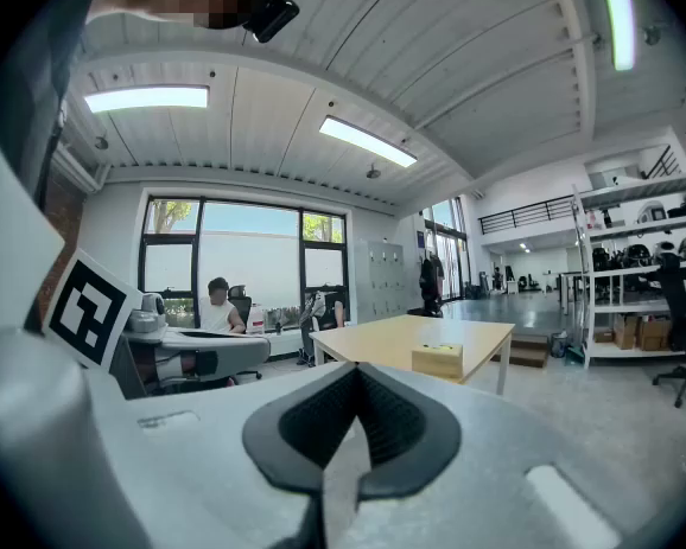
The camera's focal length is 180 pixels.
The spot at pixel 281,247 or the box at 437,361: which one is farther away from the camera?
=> The spot at pixel 281,247.
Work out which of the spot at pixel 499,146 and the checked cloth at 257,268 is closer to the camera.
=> Not in this picture.
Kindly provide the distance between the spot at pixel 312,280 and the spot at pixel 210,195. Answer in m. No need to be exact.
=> 2.0 m.
